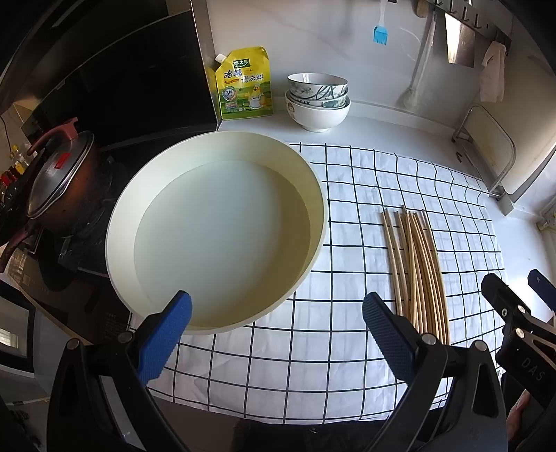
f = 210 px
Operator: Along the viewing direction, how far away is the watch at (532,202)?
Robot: no watch in view
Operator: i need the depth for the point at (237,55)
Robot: 35.3 cm
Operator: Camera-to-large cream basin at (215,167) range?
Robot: 33.4 cm
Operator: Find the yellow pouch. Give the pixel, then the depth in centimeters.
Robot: (245,85), 40.4 cm
